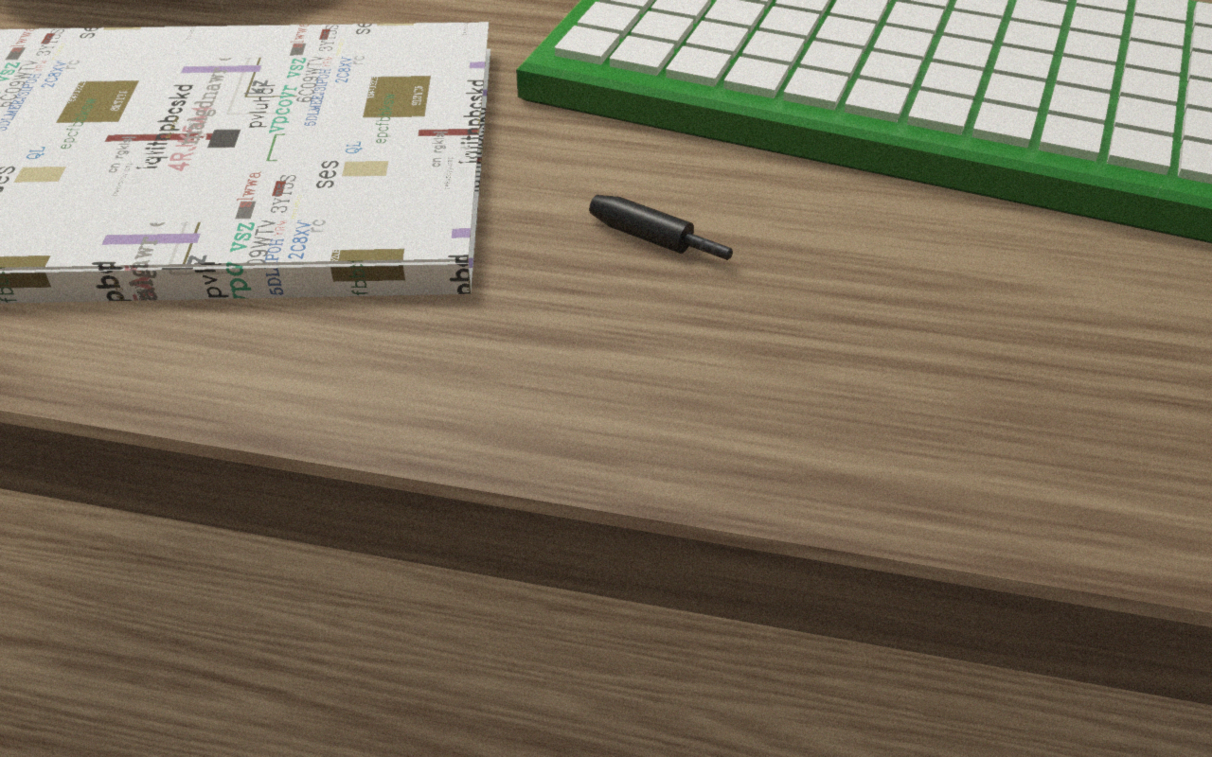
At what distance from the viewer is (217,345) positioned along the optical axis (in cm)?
30.8

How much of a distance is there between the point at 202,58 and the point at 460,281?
144 mm

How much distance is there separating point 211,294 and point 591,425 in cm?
11.2

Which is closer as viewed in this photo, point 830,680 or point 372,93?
point 372,93

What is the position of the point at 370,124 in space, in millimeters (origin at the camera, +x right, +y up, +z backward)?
(-71, 77, -366)

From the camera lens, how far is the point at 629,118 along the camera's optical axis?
1.262 ft

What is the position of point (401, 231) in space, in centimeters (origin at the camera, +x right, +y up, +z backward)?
(-5.5, 4.0, -32.6)

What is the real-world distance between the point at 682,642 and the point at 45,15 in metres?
0.85

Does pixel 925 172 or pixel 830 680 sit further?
pixel 830 680

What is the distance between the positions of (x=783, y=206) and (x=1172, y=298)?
0.11m

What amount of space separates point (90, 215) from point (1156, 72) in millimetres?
321

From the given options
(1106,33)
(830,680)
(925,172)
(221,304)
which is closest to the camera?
(221,304)

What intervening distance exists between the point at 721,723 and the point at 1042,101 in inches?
32.23

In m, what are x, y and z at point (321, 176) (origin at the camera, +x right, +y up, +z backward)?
(-0.081, 0.058, -0.345)

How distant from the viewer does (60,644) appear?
114.9cm

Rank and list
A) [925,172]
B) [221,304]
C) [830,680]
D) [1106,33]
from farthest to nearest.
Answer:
[830,680], [1106,33], [925,172], [221,304]

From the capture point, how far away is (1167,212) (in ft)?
1.10

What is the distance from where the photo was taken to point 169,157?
353 millimetres

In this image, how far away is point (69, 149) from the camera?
35.6cm

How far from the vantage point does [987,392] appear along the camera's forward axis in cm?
29.5

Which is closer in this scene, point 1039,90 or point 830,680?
point 1039,90

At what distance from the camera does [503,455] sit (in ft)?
0.92

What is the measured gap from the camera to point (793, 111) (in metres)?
0.37
